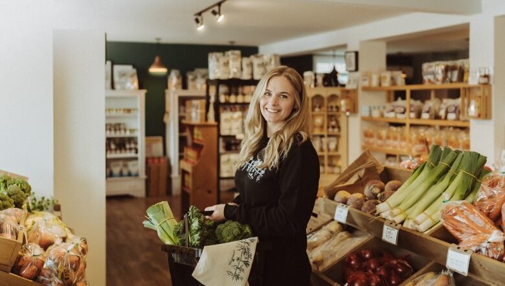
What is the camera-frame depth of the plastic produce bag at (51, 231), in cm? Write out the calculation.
Edge pixels: (28, 241), (64, 224)
True size across the view: about 19.5 cm
Size in the image = sqrt((64 - 28)^2 + (241 - 224)^2) = 40 px
Focal length: about 590 px
Distance = focal length * true size / size in the image = 590 * 19.5 / 40 = 287.6 cm
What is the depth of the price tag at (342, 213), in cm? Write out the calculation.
Edge pixels: (343, 204), (339, 222)
True size across the view: about 10.3 cm
Size in the image = sqrt((343 - 339)^2 + (222 - 204)^2) = 18 px
Distance = focal length * true size / size in the image = 590 * 10.3 / 18 = 337.6 cm
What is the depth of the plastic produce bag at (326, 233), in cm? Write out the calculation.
Edge pixels: (307, 245), (341, 224)
True size across the view: about 24.2 cm
Size in the image = sqrt((341 - 307)^2 + (245 - 224)^2) = 40 px
Distance = focal length * true size / size in the image = 590 * 24.2 / 40 = 356.9 cm
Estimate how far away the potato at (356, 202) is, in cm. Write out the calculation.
Edge pixels: (358, 192), (353, 207)
True size across the view: about 9.0 cm
Size in the image = sqrt((358 - 353)^2 + (207 - 192)^2) = 16 px
Distance = focal length * true size / size in the image = 590 * 9.0 / 16 = 331.9 cm
